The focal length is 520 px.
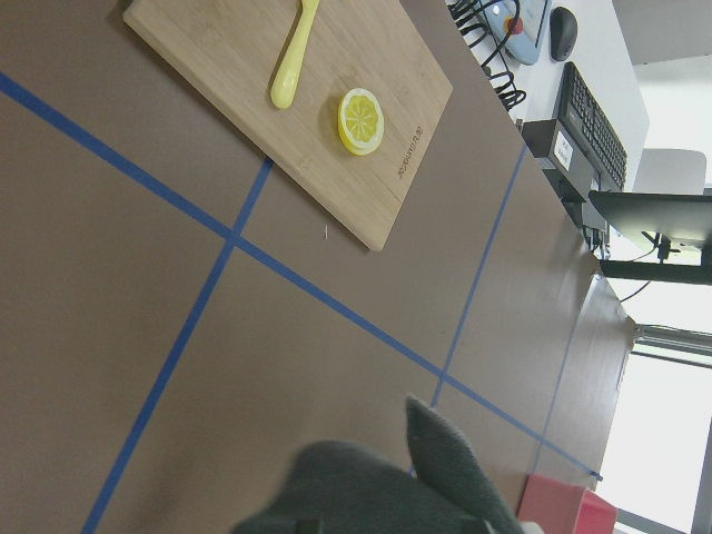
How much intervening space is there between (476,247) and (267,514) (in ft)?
1.869

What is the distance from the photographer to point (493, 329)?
0.812 meters

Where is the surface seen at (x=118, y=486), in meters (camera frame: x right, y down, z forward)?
(-0.187, 0.170, 0.405)

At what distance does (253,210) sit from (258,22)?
159 mm

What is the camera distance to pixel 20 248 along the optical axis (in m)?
0.342

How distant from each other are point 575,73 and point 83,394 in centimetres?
115.1

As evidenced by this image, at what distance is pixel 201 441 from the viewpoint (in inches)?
17.92

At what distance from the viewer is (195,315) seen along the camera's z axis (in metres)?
0.439

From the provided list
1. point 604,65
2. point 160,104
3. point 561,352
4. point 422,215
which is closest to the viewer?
point 160,104

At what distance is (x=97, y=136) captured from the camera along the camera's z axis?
14.53 inches

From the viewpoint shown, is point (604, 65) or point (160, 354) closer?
point (160, 354)

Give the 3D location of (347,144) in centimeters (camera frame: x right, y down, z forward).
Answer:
(-0.9, -12.3, 50.5)

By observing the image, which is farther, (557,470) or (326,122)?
(557,470)

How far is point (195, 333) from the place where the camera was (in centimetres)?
44.1

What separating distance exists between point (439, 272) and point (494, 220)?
5.98 inches

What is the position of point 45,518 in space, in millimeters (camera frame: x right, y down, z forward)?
(-223, 179, 368)

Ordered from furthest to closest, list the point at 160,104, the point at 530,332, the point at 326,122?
the point at 530,332 > the point at 326,122 > the point at 160,104

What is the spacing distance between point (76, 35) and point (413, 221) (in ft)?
1.318

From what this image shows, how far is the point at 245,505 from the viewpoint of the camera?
19.51 inches

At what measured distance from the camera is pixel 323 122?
1.634 feet

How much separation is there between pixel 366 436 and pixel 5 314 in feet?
1.327

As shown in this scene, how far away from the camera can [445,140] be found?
0.671 metres

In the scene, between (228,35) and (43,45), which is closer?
(43,45)
